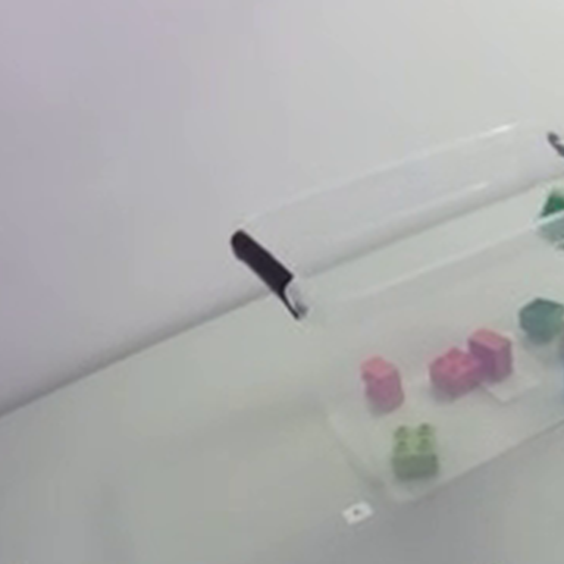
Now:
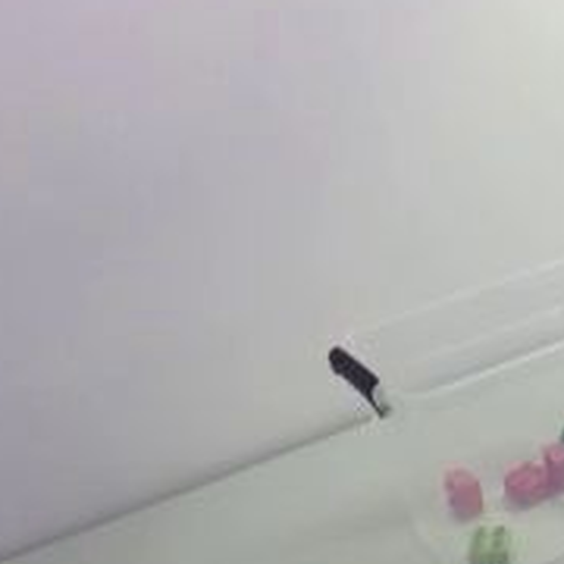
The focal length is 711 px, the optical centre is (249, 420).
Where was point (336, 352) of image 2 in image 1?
[240, 236]
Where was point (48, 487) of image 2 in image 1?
out of view
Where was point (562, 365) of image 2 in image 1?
[503, 261]
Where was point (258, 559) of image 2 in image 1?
[160, 459]
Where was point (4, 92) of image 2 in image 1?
out of view
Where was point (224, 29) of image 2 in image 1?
out of view
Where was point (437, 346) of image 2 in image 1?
[350, 224]
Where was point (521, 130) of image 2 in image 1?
out of view
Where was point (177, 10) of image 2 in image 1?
out of view
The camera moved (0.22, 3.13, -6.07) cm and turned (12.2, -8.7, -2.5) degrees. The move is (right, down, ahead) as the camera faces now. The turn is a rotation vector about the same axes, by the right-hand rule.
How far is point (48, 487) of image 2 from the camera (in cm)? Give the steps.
Match in image 1: out of view, so can't triangulate
Depth ≈ 83.0 cm
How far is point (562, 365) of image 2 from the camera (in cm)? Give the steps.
Match in image 1: (503, 261)
Lens distortion: too large to triangulate
Depth ≈ 41.6 cm
